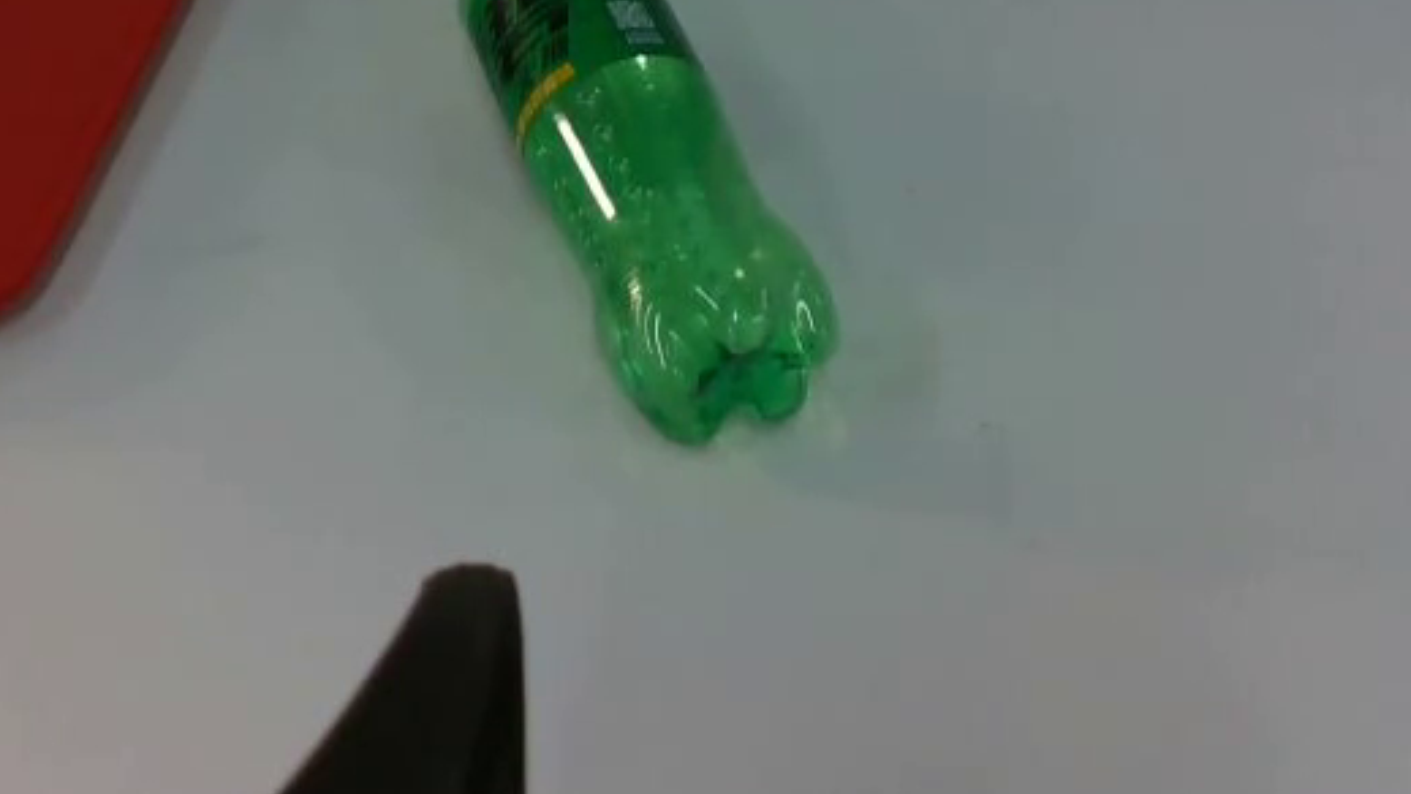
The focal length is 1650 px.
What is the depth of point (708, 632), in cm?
41.9
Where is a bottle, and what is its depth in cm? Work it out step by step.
Location: (713, 300)
Opposite edges: (531, 174), (704, 77)
Size in the image = sqrt((704 - 531)**2 + (174 - 77)**2) = 198 px
Physical size ~ 5.7 cm
Distance from the camera = focal length * physical size / size in the image = 1650 * 5.7 / 198 = 47.5 cm
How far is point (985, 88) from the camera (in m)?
0.543
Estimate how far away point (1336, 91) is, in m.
0.541
